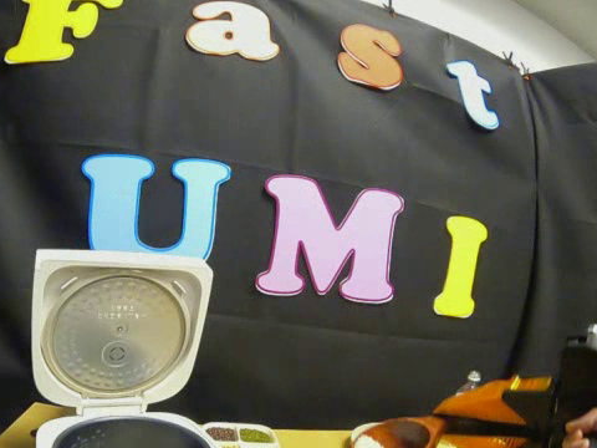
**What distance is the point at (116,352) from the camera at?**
Around 18.5 in

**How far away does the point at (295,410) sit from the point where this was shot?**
Around 34.8 in

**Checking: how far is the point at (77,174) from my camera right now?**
Around 31.2 in

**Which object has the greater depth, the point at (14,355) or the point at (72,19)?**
The point at (72,19)

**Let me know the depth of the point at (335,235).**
Around 38.1 in

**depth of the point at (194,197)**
Around 34.8 in

